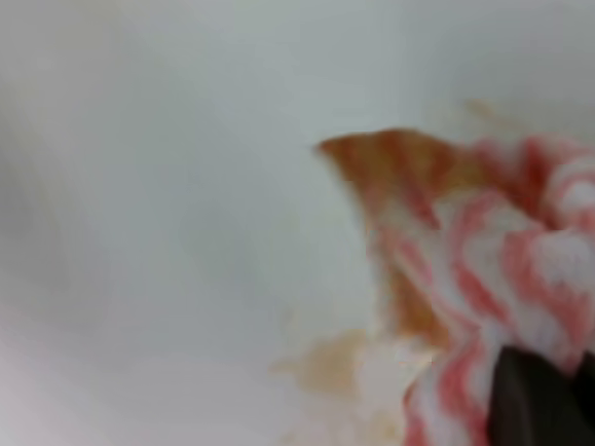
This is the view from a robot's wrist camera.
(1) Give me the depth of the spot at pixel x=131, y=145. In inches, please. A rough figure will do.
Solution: Depth: 10 inches.
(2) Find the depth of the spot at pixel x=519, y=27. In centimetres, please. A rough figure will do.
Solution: 23 centimetres or so.
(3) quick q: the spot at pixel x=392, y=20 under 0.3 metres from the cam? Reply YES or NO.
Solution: YES
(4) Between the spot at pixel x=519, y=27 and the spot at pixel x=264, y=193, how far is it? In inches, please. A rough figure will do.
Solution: About 4 inches apart.
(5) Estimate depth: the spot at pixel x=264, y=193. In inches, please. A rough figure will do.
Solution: About 9 inches.
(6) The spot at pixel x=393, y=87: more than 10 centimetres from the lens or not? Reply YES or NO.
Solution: YES
